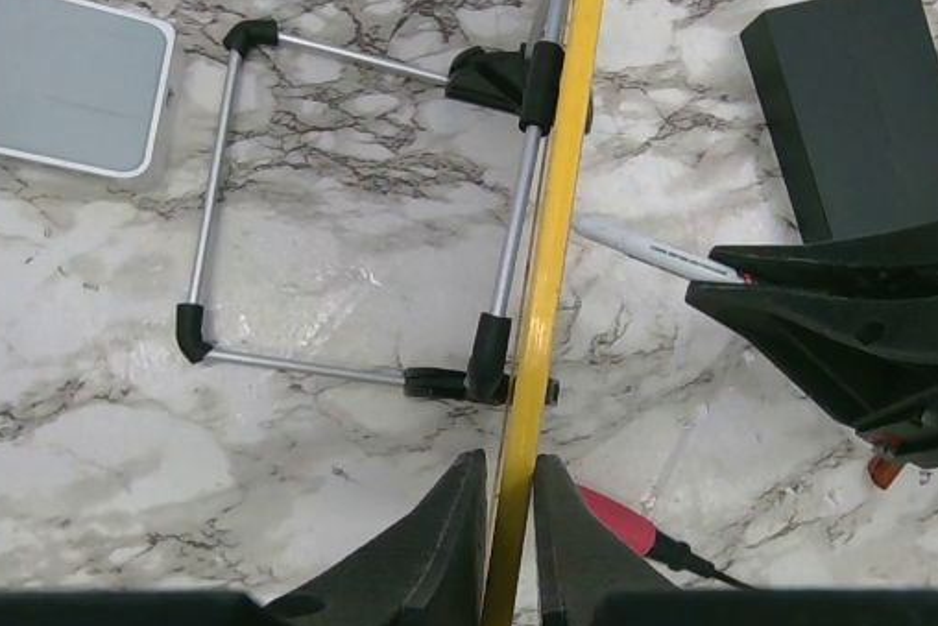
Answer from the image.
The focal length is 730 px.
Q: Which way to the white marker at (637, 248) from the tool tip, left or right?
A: Right
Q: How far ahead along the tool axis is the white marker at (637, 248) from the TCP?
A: 13.7 centimeters
